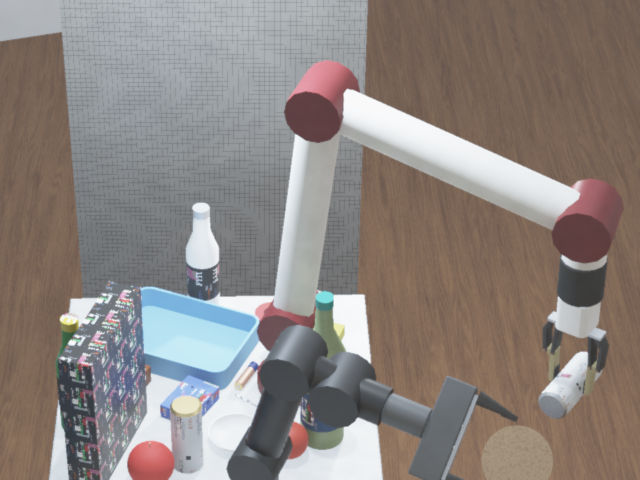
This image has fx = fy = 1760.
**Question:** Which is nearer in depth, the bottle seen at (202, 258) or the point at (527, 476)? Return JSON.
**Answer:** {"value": "point at (527, 476)"}

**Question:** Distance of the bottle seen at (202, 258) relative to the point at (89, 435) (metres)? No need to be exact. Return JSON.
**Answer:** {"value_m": 0.5}

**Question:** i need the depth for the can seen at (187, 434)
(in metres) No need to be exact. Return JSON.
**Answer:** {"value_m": 2.9}

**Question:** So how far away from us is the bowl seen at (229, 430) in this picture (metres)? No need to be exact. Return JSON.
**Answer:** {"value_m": 3.0}

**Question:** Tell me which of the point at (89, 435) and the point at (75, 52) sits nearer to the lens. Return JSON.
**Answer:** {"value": "point at (89, 435)"}

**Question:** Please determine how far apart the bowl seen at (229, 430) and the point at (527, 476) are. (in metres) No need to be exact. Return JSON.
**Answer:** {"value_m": 0.7}

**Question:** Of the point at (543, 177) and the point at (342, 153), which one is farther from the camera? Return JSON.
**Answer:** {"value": "point at (342, 153)"}

